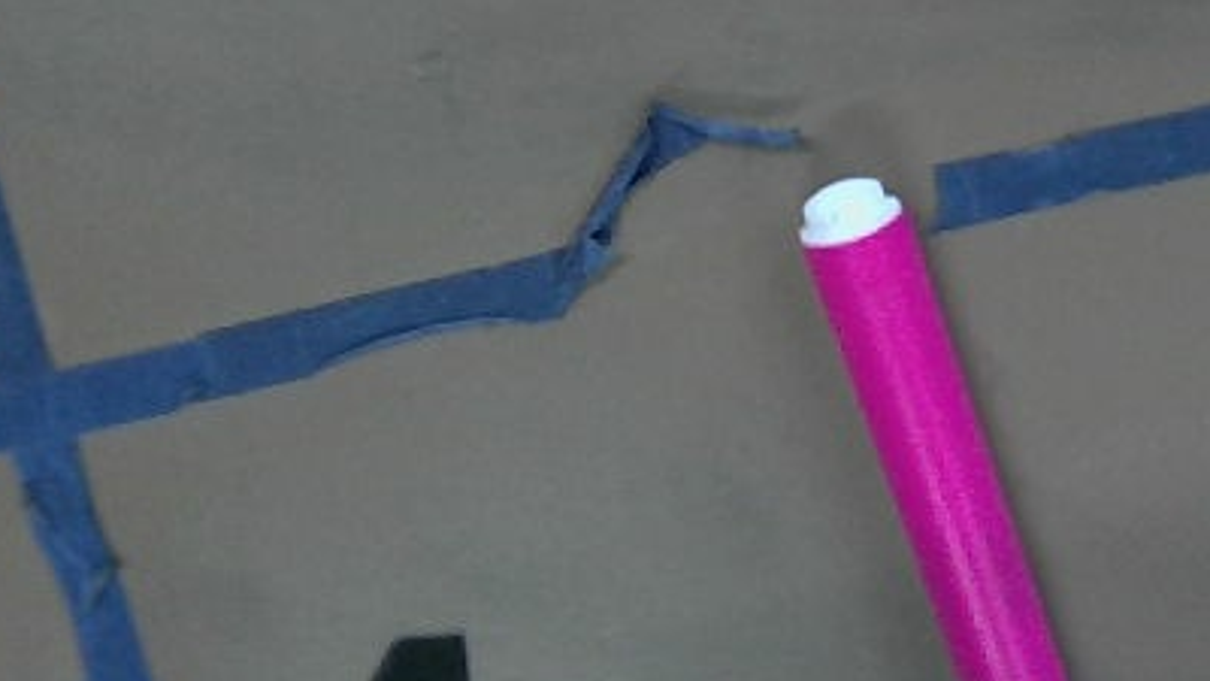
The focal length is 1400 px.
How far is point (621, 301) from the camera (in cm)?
20.8
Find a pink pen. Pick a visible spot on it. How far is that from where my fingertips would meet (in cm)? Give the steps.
Where the fingertips would meet: at (893, 673), depth ≈ 16.0 cm
Pink pen: at (857, 234), depth ≈ 19.6 cm
Ahead = object depth − fingertip depth = 19.6 − 16.0 = 3.6 cm
Right of the fingertips ≈ -0.3 cm
Down from the fingertips ≈ -4.8 cm
Distance = √(ahead² + right² + down²) = √(3.6² + (-0.3)² + (-4.8)²) = 6.0 cm
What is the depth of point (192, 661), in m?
0.210
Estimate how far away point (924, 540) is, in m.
0.210
